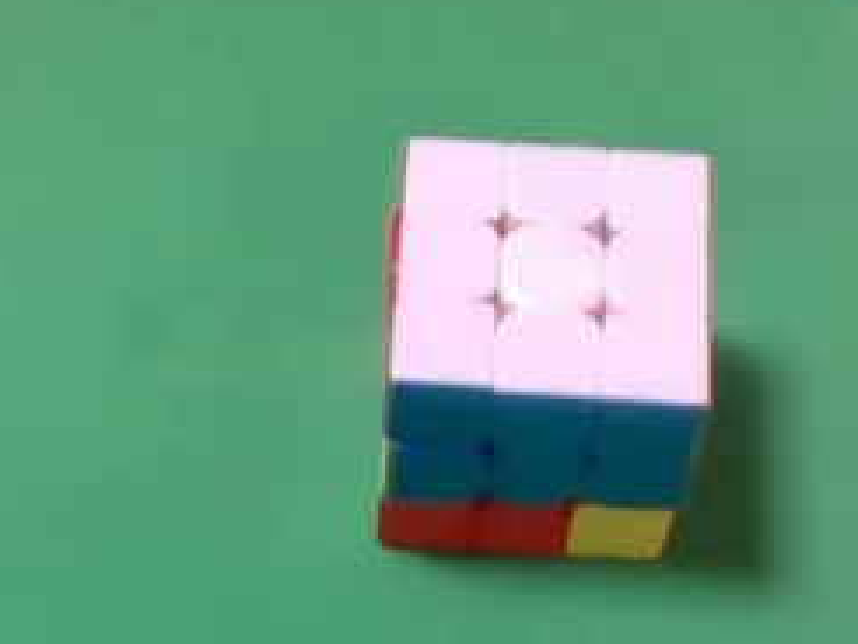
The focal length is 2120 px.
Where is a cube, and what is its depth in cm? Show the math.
Pixel: (551, 264)
Endpoints: (541, 555), (555, 146)
Apparent size = √((555 − 541)² + (555 − 146)²) = 409 px
True size ≈ 7.7 cm
Distance = focal length × true size / apparent size = 2120 × 7.7 / 409 = 39.9 cm
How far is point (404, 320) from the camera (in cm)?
37.7
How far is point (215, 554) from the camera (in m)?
0.417
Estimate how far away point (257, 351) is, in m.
0.440
